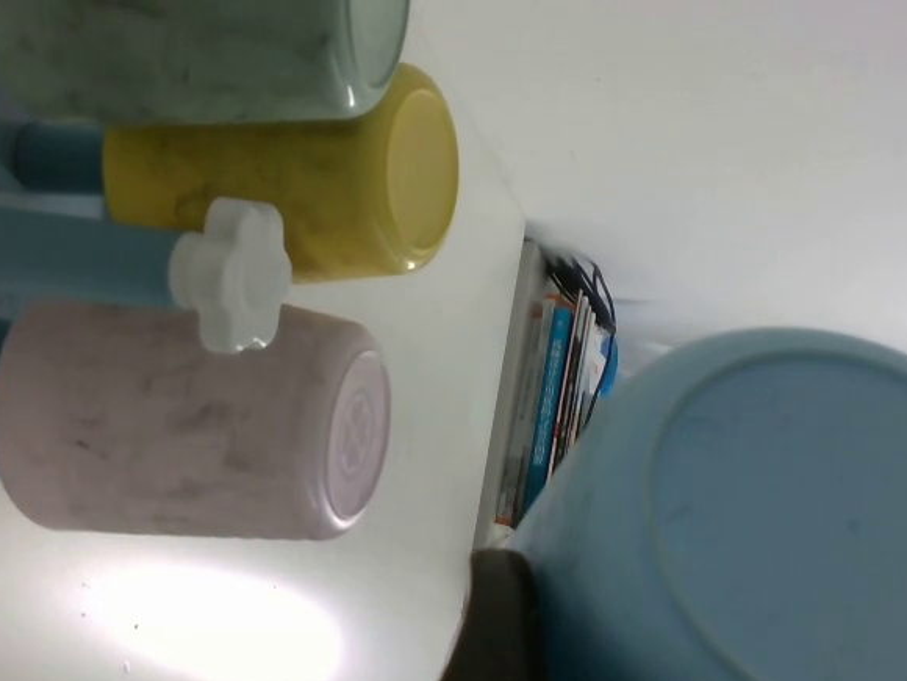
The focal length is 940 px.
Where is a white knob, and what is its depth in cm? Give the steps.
Position in the image: (232, 273)
Opposite edges: (219, 352), (241, 201)
Span in pixels = √((241 − 219)² + (352 − 201)²) = 153 px
Real span ≈ 3.0 cm
Distance from the camera = focal length × real span ÷ span in pixels = 940 × 3.0 ÷ 153 = 18.4 cm
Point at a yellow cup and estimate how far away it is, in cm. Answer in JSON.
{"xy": [363, 188], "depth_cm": 24.5}
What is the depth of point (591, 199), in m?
0.908
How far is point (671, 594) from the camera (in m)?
0.104
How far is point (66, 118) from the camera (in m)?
0.238
